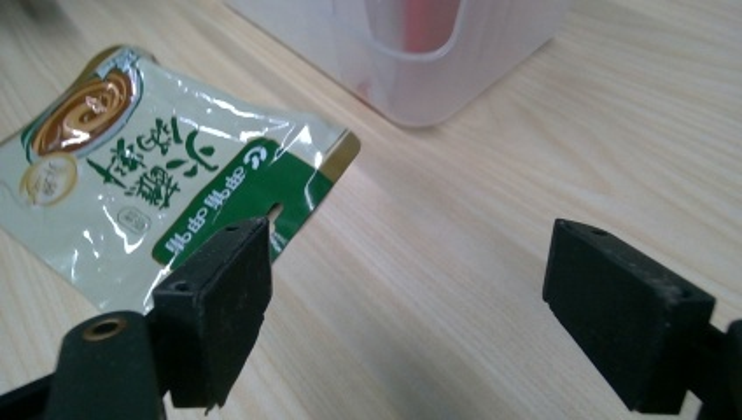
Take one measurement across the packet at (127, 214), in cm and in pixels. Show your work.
Real span ≈ 11.3 cm
Edges: (72, 281), (227, 95)
Span in the image = sqrt((227 - 72)^2 + (281 - 95)^2) = 242 px
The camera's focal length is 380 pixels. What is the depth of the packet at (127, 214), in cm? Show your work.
Distance = focal length * real span / span in the image = 380 * 11.3 / 242 = 17.7 cm
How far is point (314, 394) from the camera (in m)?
0.135
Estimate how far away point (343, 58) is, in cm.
19.3
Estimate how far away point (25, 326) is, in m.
0.155
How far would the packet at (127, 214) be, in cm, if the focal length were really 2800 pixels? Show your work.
Distance = focal length * real span / span in the image = 2800 * 11.3 / 242 = 130.7 cm
